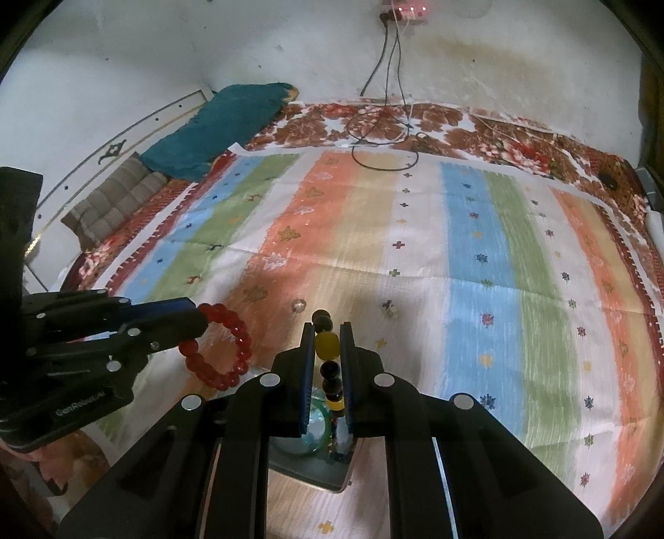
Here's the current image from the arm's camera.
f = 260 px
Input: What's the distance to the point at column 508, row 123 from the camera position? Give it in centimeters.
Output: The depth is 62.7 centimeters.
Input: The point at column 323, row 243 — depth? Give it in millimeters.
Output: Approximately 423 millimeters.
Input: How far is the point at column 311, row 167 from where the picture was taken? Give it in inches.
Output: That's 23.7 inches.
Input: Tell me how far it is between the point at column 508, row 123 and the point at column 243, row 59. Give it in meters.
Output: My estimate is 1.119 meters.
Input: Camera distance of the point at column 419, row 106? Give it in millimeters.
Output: The camera is 741 millimeters from the point at column 419, row 106.
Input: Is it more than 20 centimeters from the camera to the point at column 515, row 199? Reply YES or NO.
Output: YES
